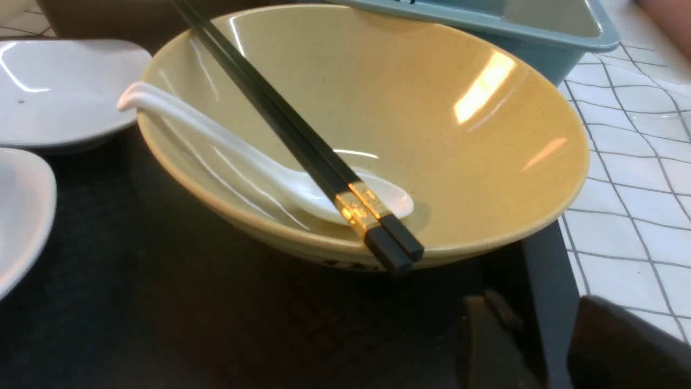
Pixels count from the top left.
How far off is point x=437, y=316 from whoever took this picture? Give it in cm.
24.9 cm or so.

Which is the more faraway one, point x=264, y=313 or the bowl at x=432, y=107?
The bowl at x=432, y=107 is deeper.

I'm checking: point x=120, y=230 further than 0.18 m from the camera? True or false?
true

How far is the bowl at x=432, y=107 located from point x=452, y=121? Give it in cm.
About 1.7 cm apart.

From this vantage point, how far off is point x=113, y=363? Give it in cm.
I'd say 21.8 cm.

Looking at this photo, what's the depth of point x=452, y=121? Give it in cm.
The depth is 30.7 cm.

